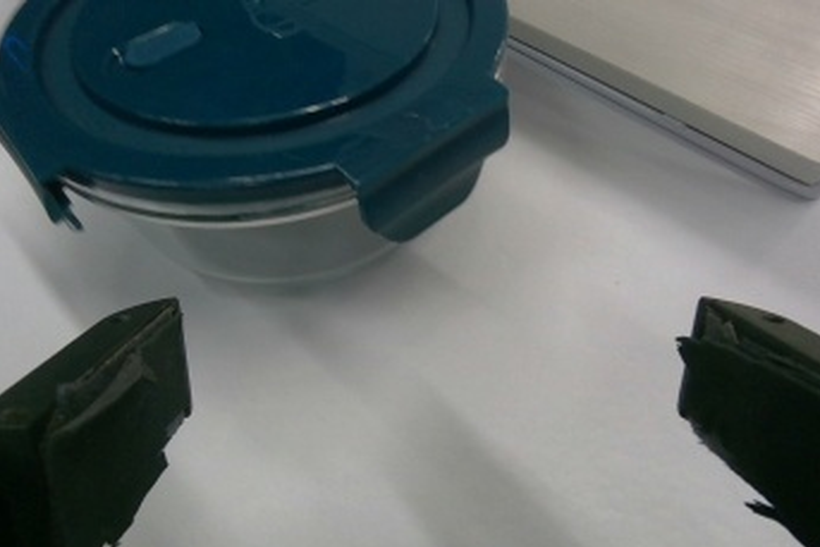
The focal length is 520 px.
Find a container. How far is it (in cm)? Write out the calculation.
Location: (283, 125)
Endpoints: (1, 140), (505, 140)
Span in pixels = 505 - 1 = 504 px
Actual span ~ 12.7 cm
Depth = focal length * actual span / span in pixels = 520 * 12.7 / 504 = 13.1 cm
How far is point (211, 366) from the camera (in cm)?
16.8
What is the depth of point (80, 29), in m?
0.15
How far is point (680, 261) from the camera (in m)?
0.18
